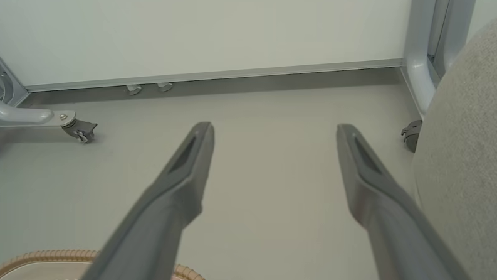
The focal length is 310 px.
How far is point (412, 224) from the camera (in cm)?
7.0
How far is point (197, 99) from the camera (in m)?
0.752
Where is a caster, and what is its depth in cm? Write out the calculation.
Pixel: (78, 128)
Opposite edges: (62, 126), (93, 134)
Size in pixels = √((93 − 62)² + (134 − 126)²) = 32 px
True size ≈ 6.9 cm
Depth = focal length × true size ÷ size in pixels = 310 × 6.9 ÷ 32 = 66.8 cm
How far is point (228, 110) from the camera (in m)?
0.698
